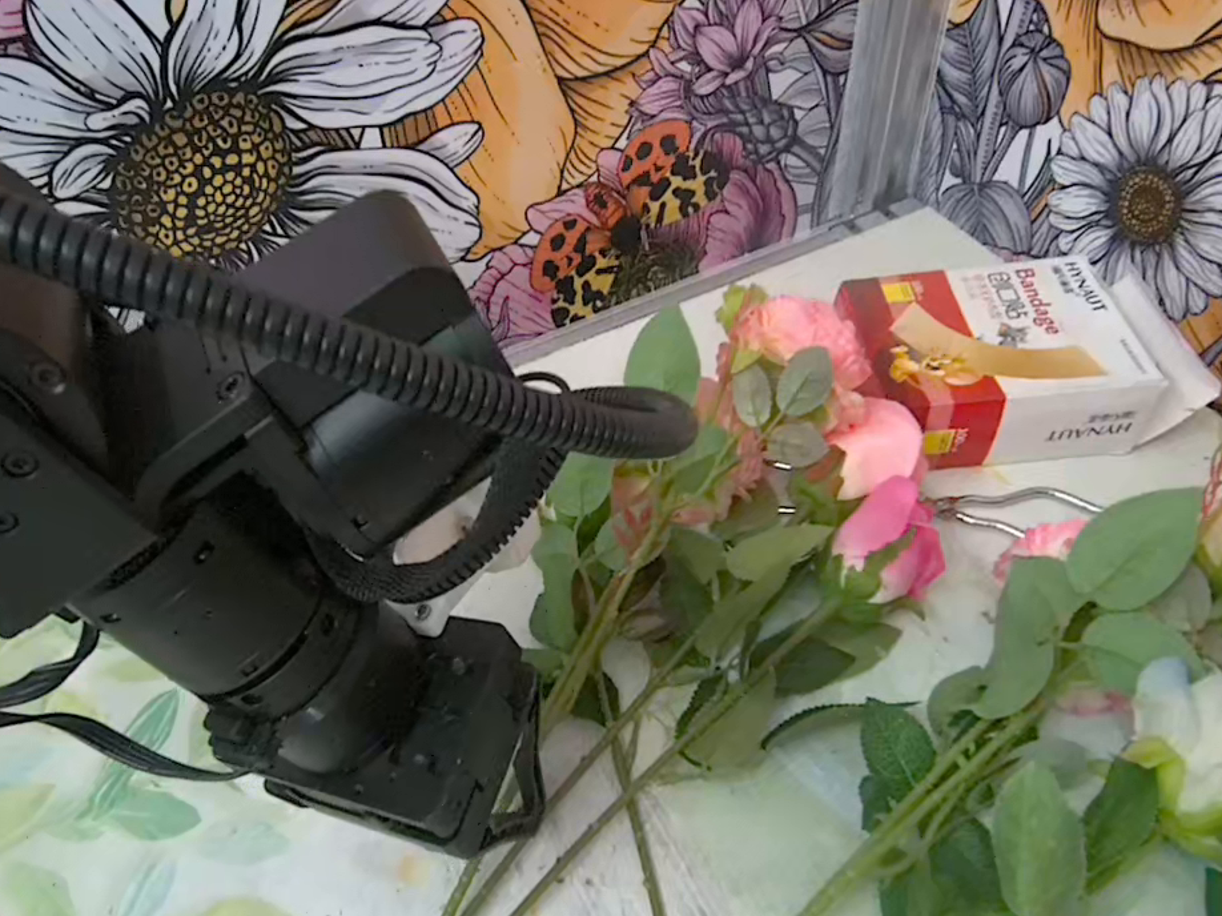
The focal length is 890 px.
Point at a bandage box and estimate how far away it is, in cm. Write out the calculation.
Pixel: (1038, 362)
Edges: (1019, 261), (1037, 460)
Apparent span = sqrt((1037 - 1019)^2 + (460 - 261)^2) = 200 px
Actual span ≈ 10.6 cm
Depth = focal length * actual span / apparent span = 890 * 10.6 / 200 = 47.2 cm
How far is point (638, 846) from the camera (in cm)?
36.8
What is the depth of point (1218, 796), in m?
0.313
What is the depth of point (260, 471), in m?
0.197
